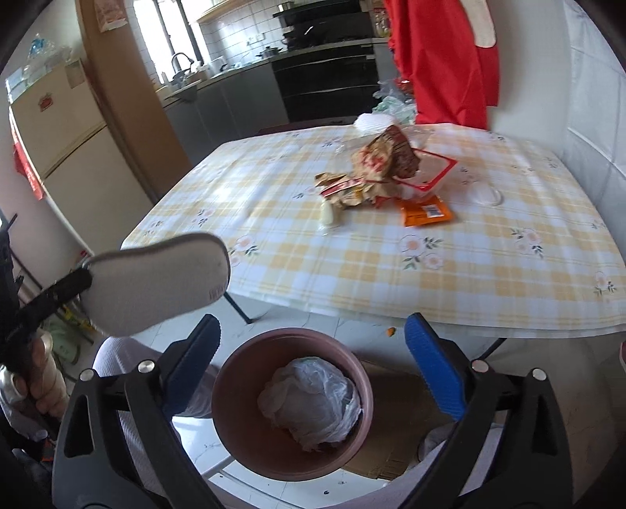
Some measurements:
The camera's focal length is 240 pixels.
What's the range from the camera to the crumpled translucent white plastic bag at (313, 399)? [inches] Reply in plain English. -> The crumpled translucent white plastic bag at (313, 399) sits about 15.4 inches away.
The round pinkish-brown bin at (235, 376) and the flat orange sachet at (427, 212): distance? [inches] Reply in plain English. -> That's roughly 16.6 inches.
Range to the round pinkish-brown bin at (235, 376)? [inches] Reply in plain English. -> 14.6 inches from the camera.
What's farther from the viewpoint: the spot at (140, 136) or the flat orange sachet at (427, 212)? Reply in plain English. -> That's the spot at (140, 136).
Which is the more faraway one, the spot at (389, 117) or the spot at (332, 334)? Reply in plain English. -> the spot at (332, 334)
